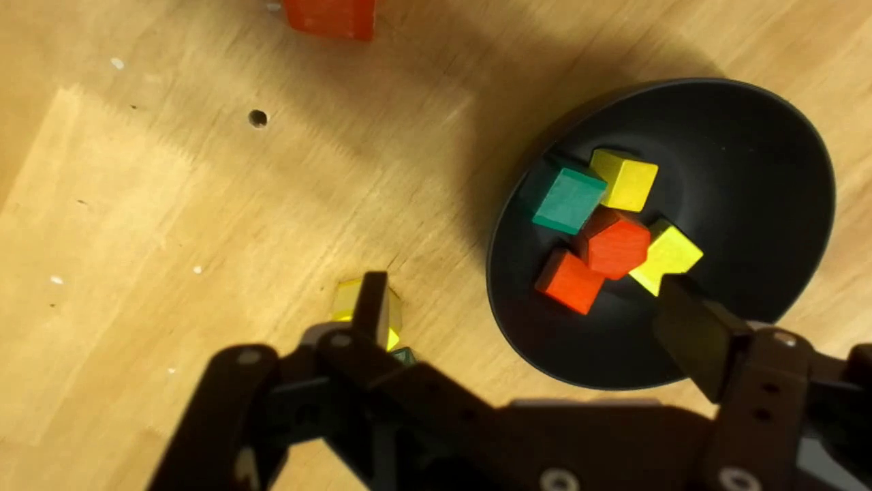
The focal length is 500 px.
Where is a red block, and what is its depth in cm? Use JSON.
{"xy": [570, 284], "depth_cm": 29.3}
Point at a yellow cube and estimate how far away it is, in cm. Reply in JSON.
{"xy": [628, 174], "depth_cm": 26.4}
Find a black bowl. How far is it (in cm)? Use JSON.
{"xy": [743, 191], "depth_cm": 27.2}
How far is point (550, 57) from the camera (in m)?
0.261
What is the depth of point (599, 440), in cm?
8.6
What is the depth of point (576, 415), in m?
0.093
